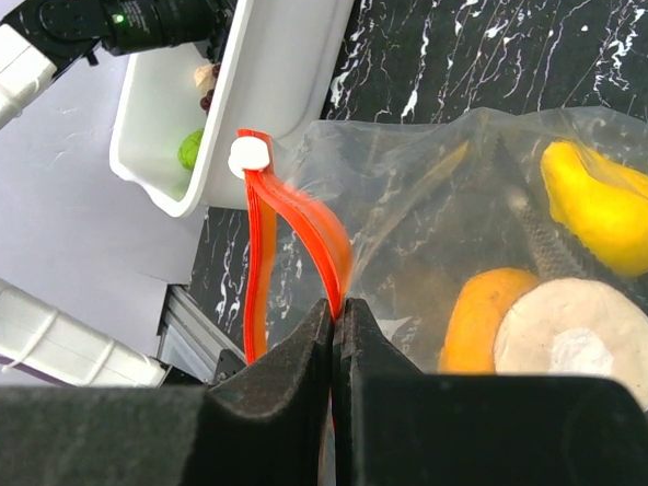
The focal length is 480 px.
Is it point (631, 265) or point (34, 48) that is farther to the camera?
point (34, 48)

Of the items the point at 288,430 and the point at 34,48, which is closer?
the point at 288,430

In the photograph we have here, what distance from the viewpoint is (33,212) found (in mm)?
703

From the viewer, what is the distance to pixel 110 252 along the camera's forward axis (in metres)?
0.780

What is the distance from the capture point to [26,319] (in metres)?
0.455

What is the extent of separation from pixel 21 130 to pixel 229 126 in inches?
14.13

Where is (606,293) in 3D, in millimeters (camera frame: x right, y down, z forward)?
(134, 24, 213)

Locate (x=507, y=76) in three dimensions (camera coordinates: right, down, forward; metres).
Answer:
(0.154, -0.140, 0.387)

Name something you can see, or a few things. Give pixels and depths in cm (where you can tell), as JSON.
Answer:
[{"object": "zipper", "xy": [293, 219]}, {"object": "yellow fruit", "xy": [611, 204], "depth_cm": 24.5}]

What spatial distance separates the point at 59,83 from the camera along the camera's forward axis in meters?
0.675

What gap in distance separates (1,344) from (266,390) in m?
0.459

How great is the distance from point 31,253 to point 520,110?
26.99 inches

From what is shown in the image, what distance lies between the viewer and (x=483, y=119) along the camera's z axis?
38.5 centimetres

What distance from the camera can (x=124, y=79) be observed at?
716mm

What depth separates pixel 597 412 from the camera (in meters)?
0.031

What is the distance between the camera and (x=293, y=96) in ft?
1.740

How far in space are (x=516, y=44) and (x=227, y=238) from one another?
1.578 feet

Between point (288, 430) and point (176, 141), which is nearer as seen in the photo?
point (288, 430)
